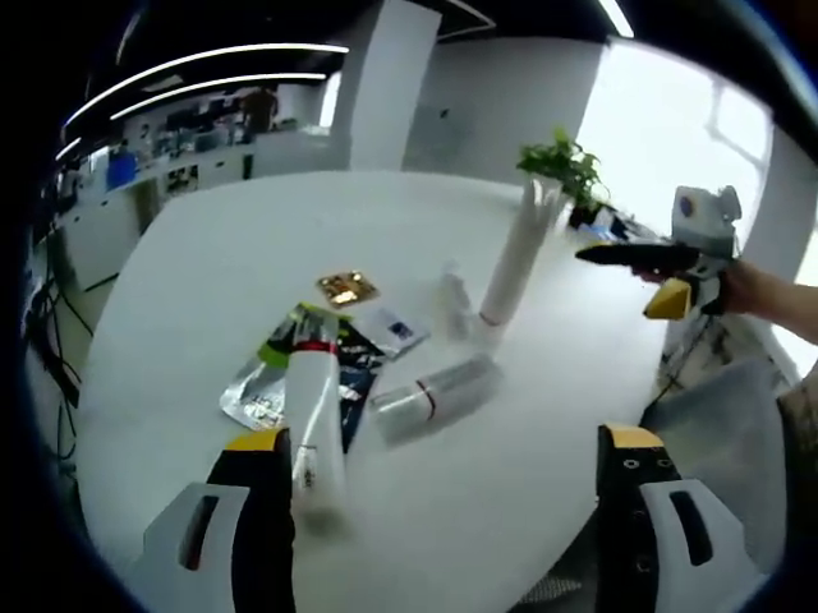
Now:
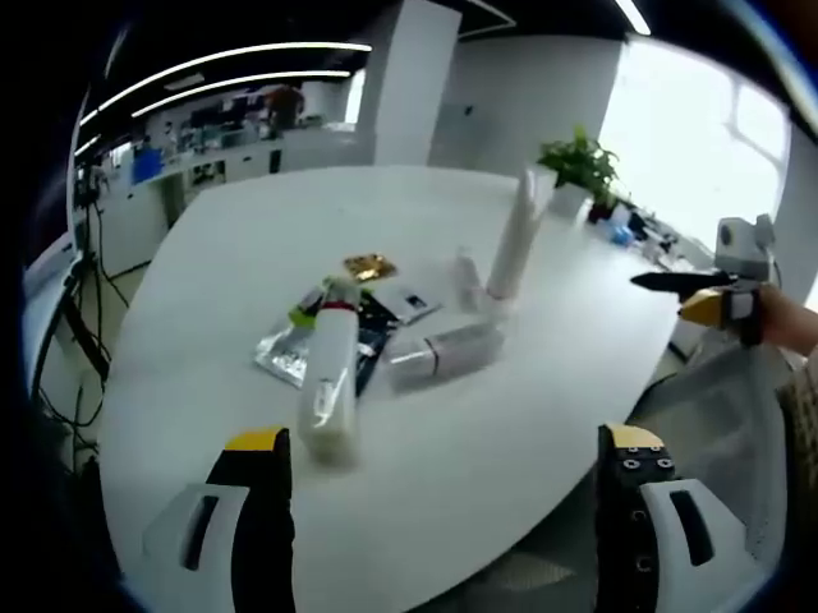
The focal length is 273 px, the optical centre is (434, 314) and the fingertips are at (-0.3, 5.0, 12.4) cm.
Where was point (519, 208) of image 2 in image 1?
[524, 223]
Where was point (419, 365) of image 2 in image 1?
[413, 412]
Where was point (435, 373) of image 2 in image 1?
[430, 419]
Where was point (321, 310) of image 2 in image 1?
[294, 351]
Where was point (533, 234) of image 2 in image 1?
[537, 250]
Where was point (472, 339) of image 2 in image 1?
[470, 378]
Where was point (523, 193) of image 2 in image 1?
[530, 206]
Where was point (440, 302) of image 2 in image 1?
[428, 329]
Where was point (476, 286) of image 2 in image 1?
[467, 310]
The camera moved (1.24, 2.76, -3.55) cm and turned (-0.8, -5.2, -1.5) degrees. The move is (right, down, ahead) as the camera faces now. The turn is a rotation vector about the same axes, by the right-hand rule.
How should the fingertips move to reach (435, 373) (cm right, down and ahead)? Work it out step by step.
Match in image 1: (430, 419)
Lens distortion: too large to triangulate
Depth ≈ 24.2 cm
Right of the camera = (x - centre x) * depth / focal length = (435 - 434) * 24.2 / 273 = 0.1 cm
Down from the camera = (y - centre y) * depth / focal length = (373 - 314) * 24.2 / 273 = 5.2 cm
From the fingertips = (right, down, depth) - fingertips = (0.1, 5.2, 24.2) - (-0.3, 5.0, 12.4) = (0.4, 0.2, 11.8) cm
Between the fingers? no
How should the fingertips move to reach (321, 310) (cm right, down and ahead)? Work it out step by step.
Match in image 1: (294, 351)
Lens distortion: too large to triangulate
Depth ≈ 23.4 cm
Right of the camera ≈ -10.4 cm
Down from the camera ≈ -0.4 cm
From the fingertips = (right, down, depth) - fingertips = (-10.4, -0.4, 23.4) - (-0.3, 5.0, 12.4) = (-10.1, -5.4, 11.0) cm
Between the fingers? no
